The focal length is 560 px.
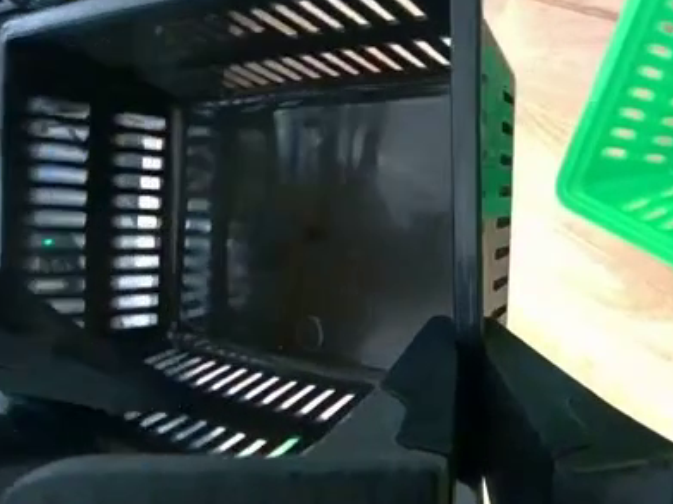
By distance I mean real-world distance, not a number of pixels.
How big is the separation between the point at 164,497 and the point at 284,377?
137 millimetres

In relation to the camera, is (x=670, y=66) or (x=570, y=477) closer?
(x=570, y=477)

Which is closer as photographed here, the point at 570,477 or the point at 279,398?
the point at 570,477

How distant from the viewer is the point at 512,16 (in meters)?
0.26

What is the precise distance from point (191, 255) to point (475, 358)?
130 millimetres

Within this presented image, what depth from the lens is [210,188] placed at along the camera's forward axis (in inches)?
7.62

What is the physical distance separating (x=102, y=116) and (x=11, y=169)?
31 mm

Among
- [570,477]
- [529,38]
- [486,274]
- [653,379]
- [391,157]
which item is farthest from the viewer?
[529,38]

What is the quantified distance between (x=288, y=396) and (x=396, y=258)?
51mm

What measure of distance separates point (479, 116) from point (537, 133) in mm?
188

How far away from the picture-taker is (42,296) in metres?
0.17

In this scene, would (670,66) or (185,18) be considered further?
(670,66)

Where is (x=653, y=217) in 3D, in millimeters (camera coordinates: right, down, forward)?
(104, -11, 170)

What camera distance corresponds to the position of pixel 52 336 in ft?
0.50

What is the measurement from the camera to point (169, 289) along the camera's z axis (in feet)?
0.65

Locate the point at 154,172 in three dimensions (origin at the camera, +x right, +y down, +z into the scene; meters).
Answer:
(-0.060, -0.027, 0.197)

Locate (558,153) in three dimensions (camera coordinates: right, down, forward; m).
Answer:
(0.103, -0.046, 0.247)

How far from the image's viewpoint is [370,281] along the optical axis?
162 millimetres

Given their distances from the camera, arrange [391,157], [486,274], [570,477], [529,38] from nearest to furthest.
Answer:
[570,477] < [486,274] < [391,157] < [529,38]

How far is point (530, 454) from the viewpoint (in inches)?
2.56

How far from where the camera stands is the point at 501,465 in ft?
0.26

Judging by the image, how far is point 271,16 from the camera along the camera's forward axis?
0.13 metres

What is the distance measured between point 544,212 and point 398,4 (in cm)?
17.2
